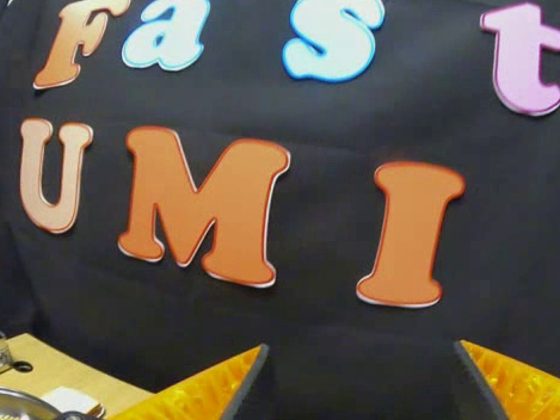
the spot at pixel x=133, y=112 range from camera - 81 centimeters
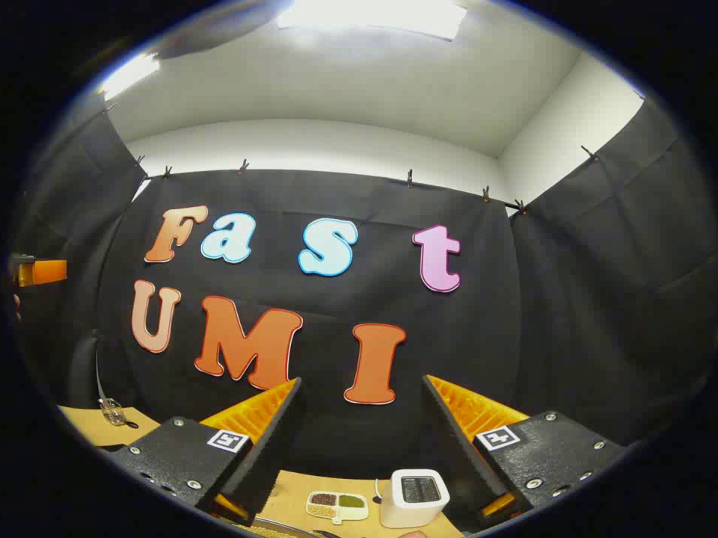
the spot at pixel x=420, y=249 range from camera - 88 centimeters
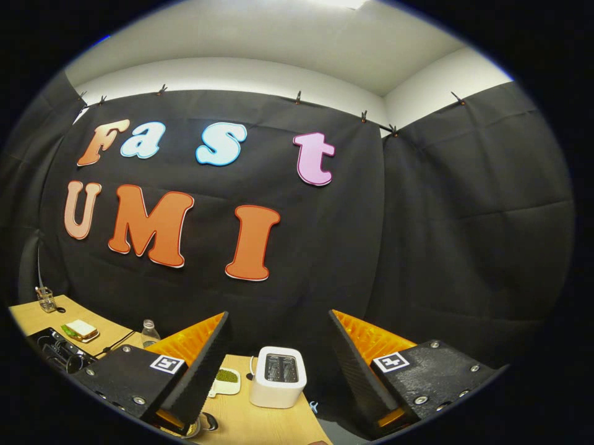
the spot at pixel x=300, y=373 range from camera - 35 centimeters
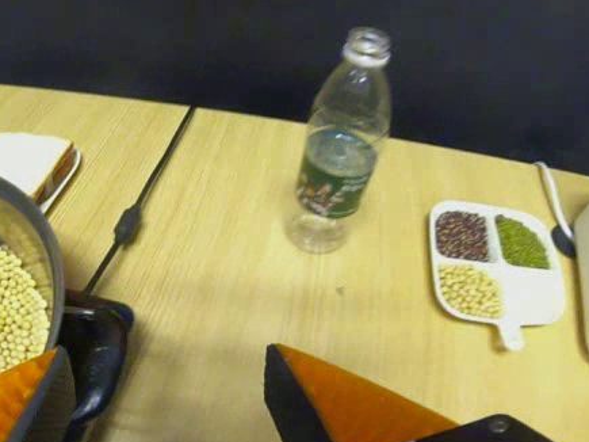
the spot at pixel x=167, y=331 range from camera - 35 centimeters
